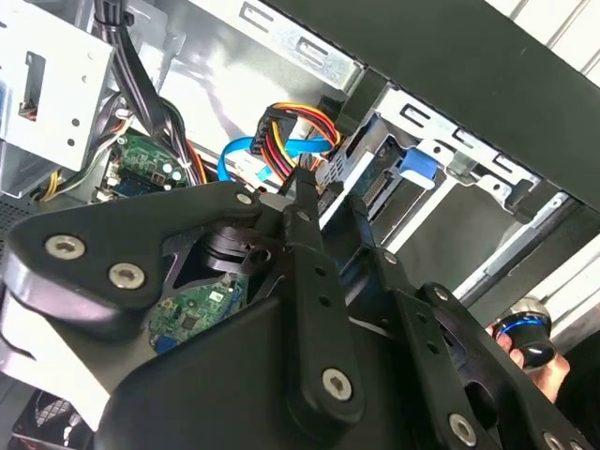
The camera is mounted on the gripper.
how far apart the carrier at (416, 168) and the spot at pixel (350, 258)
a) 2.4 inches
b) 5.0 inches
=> a
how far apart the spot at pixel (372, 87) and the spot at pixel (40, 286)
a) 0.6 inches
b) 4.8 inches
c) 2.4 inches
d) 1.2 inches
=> b
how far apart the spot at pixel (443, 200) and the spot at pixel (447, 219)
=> 0.9 inches
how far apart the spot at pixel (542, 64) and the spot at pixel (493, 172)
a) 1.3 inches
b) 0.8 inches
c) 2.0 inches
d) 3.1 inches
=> c
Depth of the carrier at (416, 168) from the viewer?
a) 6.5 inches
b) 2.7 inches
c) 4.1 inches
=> a
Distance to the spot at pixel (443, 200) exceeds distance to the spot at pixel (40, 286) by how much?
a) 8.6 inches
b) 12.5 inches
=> a
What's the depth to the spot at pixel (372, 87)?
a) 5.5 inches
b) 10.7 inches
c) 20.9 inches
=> a
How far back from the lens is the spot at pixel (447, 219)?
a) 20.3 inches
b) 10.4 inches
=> b
